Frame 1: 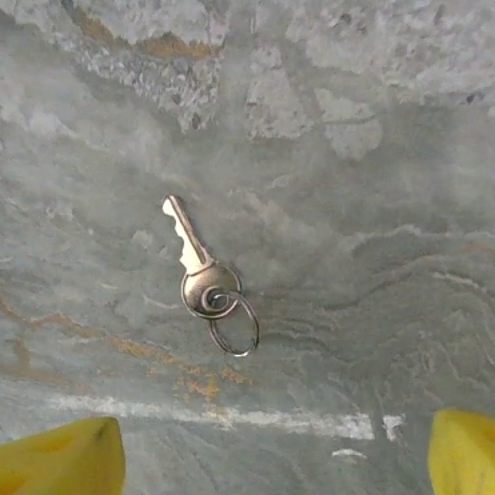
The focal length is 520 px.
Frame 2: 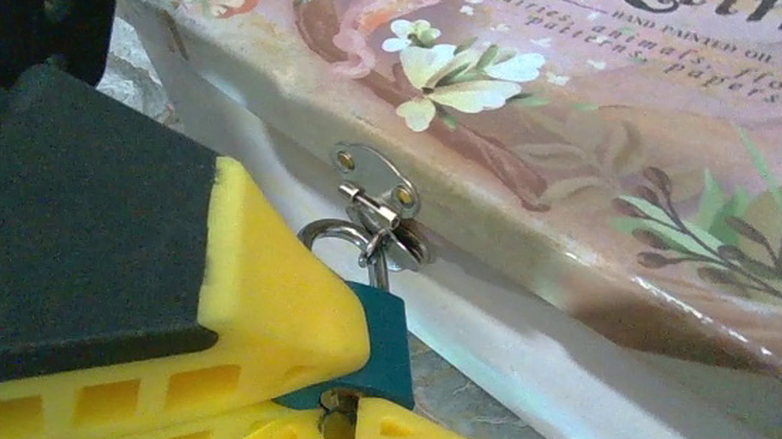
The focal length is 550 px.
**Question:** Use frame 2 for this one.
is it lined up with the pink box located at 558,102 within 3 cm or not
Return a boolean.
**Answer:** False

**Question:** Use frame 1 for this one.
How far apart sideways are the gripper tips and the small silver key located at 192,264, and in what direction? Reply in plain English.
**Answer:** My estimate is 1.9 cm left.

